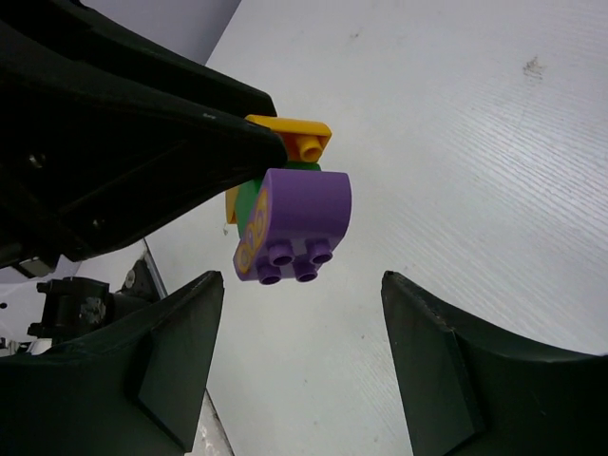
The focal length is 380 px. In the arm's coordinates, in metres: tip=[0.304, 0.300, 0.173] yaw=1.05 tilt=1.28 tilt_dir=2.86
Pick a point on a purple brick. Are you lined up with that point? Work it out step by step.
Purple brick: pixel (298, 220)
Where the gripper would land if it went straight down: (300, 278)
Gap right in the image ~ 0.014 m
Gap up in the image ~ 0.015 m
Image right, in the arm's axes = (cos(yaw), sin(yaw)) = (cos(1.05), sin(1.05)) = (0.498, 0.867)
Image up, in the arm's axes = (-sin(yaw), cos(yaw)) = (-0.867, 0.498)
Move = gap right * image right + gap up * image up = 0.014 * (0.498, 0.867) + 0.015 * (-0.867, 0.498) = (-0.006, 0.020) m
New position = tip + move = (0.304, 0.300) + (-0.006, 0.020) = (0.298, 0.320) m
Distance to move = sqrt((-0.006)**2 + 0.020**2) = 0.021 m
Lined up (within 0.02 m)? 0.021 >= 0.02, so no
